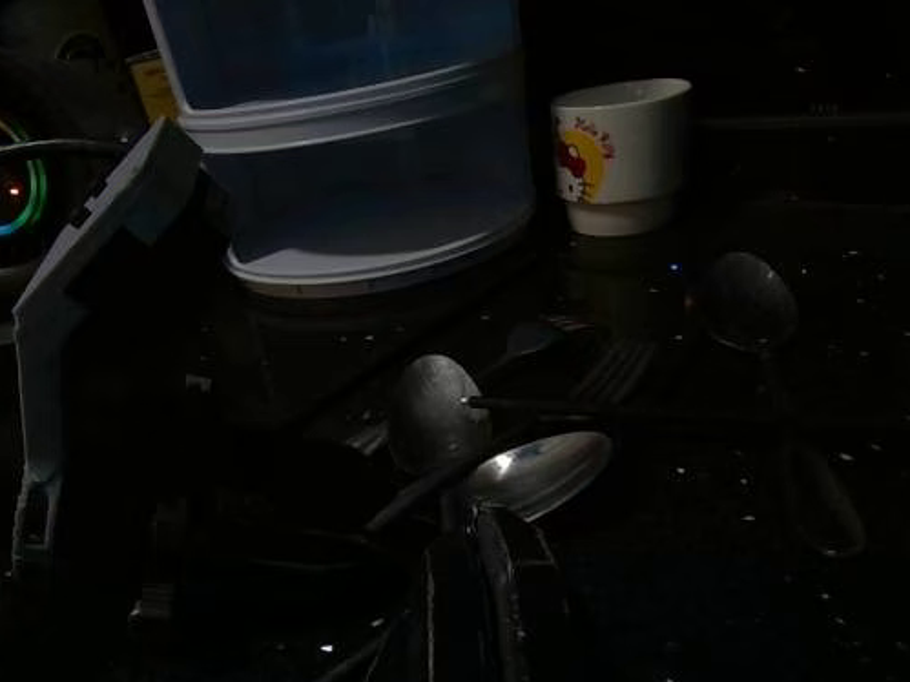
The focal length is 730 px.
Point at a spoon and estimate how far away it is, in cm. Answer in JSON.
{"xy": [538, 471], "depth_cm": 24.7}
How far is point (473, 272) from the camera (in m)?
0.463
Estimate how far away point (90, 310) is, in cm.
16.8
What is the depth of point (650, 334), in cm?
35.4
